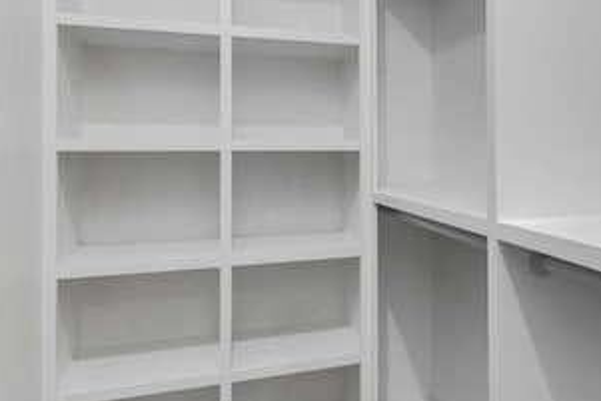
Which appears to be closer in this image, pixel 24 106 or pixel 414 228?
pixel 24 106

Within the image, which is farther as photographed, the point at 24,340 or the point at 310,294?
the point at 310,294

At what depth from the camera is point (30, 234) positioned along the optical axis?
55.2 inches

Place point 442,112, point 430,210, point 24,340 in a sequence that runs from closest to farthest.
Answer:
point 430,210 < point 24,340 < point 442,112

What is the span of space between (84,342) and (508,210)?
1516mm

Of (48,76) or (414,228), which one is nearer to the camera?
(48,76)

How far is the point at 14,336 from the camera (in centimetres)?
130

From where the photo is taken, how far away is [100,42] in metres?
1.65

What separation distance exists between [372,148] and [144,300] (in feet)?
3.15

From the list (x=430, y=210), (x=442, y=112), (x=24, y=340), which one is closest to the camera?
(x=430, y=210)

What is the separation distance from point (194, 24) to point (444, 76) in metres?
0.89

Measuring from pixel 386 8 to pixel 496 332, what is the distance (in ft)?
4.19

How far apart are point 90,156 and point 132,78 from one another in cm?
30

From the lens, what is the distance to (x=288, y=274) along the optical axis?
1872mm

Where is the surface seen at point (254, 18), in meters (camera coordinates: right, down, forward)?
(-0.16, -0.69, 1.73)

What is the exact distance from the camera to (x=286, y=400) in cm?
193

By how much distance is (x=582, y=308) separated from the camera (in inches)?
34.6

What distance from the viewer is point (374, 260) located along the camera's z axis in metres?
1.64

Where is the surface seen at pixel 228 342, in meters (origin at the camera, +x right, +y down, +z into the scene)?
(-0.19, 0.42, 1.57)

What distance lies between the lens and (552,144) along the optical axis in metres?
0.82

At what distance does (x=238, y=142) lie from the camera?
153cm

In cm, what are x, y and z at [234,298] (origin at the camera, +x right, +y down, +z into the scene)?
(-21, 34, 186)

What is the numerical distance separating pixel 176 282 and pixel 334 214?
616 millimetres
